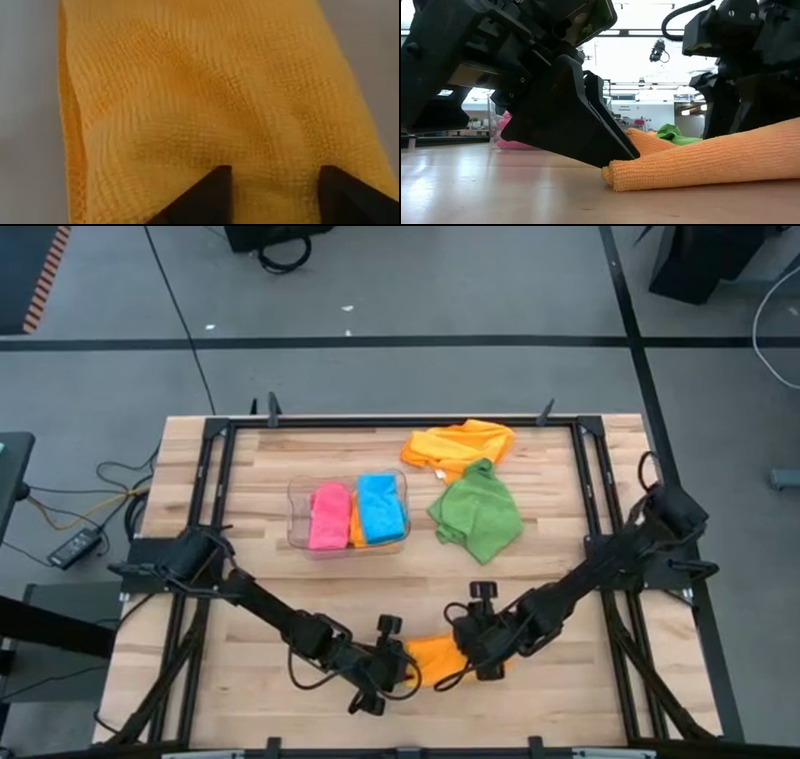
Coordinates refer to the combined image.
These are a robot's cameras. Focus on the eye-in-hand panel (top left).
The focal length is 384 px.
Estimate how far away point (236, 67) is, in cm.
12.3
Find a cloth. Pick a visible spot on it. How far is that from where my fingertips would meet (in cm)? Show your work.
Where the fingertips would meet: pixel (284, 187), depth ~ 11.0 cm
Cloth: pixel (200, 106), depth ~ 11.7 cm
Forward = object depth - fingertip depth = 11.7 - 11.0 = 0.7 cm
Right of the fingertips ~ -2.5 cm
Down from the fingertips ~ -2.3 cm
Straight-line distance = sqrt(forward**2 + right**2 + down**2) = sqrt(0.7**2 + (-2.5)**2 + (-2.3)**2) = 3.5 cm
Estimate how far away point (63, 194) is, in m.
0.122
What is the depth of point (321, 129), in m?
0.113
